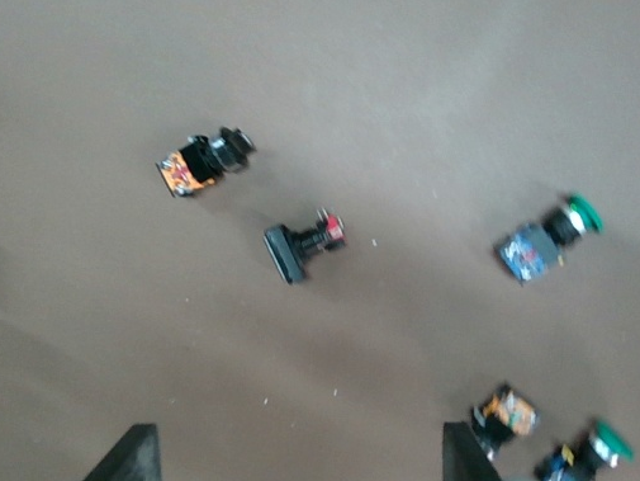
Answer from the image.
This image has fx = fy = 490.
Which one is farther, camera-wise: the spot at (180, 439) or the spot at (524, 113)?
The spot at (180, 439).
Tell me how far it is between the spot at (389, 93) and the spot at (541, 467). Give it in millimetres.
363 millimetres.
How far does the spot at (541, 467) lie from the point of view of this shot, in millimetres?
435 millimetres.
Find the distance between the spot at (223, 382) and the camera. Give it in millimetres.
468 millimetres.
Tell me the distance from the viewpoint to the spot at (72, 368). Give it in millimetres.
487 millimetres.
